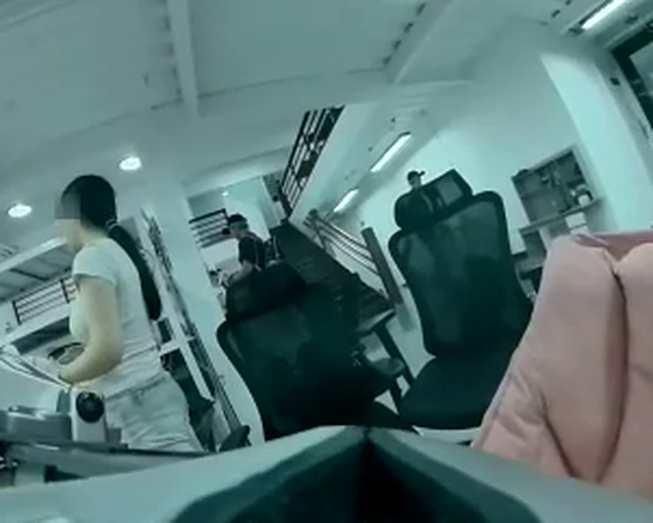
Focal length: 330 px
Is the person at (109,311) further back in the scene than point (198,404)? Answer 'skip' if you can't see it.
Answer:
no
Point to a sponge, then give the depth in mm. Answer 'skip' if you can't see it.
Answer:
skip
